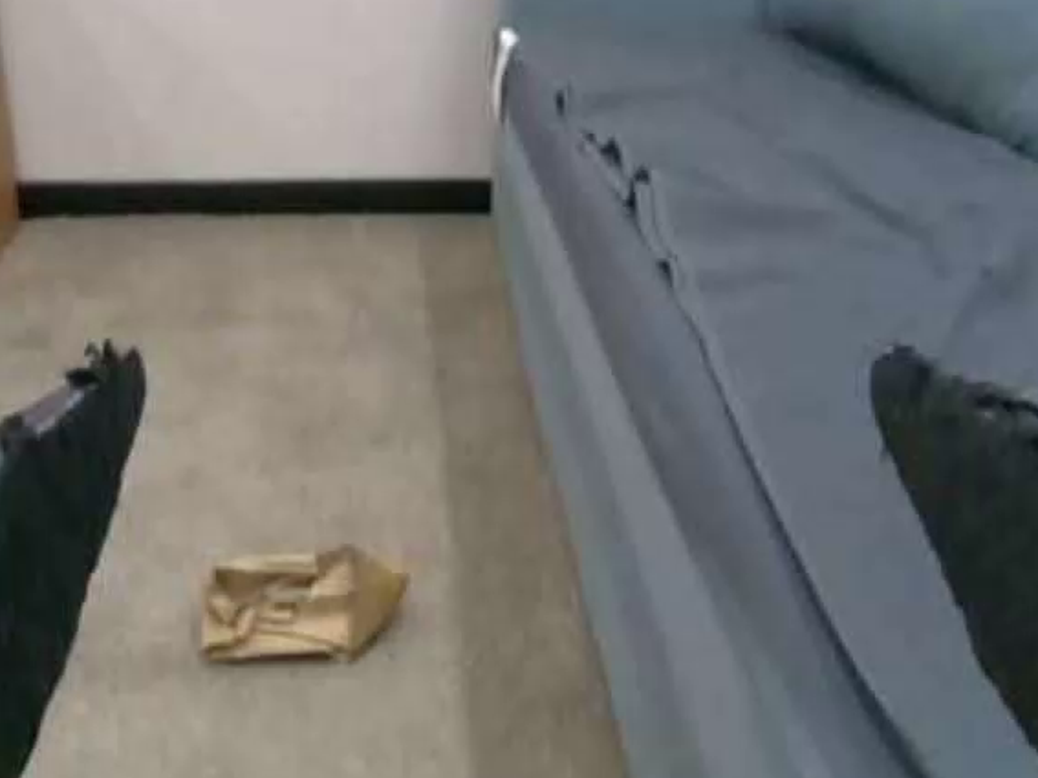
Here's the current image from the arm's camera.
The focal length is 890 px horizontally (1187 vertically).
(1) Please tell me how long the paper at (299,603) is.
Solution: About 18.0 centimeters.
